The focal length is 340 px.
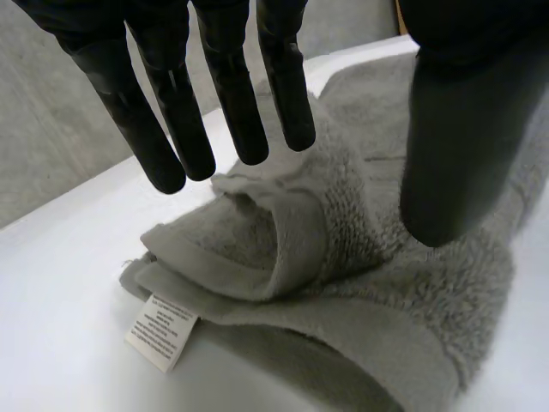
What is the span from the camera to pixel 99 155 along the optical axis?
587 mm

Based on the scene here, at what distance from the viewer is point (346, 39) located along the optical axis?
3.461ft

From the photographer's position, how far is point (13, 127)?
0.498 metres

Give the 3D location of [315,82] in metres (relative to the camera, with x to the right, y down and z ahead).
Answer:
(0.079, -0.249, 0.662)

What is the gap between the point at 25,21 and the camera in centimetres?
49.4

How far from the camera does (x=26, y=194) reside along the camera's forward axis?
0.518 meters

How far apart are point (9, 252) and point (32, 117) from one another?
9.07 inches

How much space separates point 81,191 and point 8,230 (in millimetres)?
110

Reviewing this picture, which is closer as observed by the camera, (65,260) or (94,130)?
(65,260)

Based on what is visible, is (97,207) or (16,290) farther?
(97,207)

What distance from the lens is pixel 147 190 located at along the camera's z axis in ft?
1.411

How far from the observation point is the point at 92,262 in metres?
0.306

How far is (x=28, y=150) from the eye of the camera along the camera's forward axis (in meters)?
0.514

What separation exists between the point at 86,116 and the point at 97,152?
6.2cm

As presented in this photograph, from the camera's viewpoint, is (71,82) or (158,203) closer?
(158,203)

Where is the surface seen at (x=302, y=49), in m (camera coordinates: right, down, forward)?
(0.074, -0.437, 0.919)

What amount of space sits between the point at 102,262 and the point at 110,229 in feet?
0.223

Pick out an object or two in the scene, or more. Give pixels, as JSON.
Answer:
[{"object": "white label", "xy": [161, 330]}]
